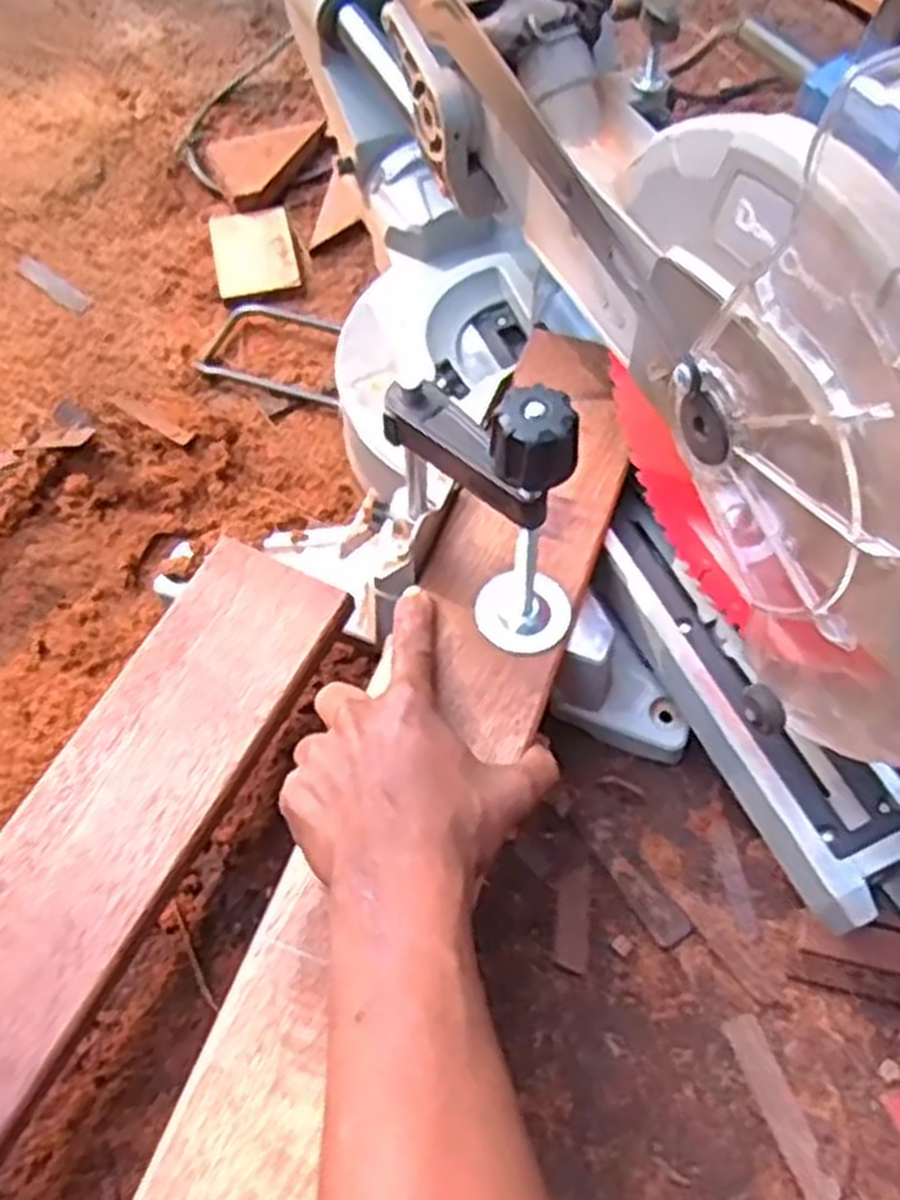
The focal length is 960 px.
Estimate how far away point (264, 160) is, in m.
0.844
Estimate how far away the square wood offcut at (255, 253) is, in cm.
80.2
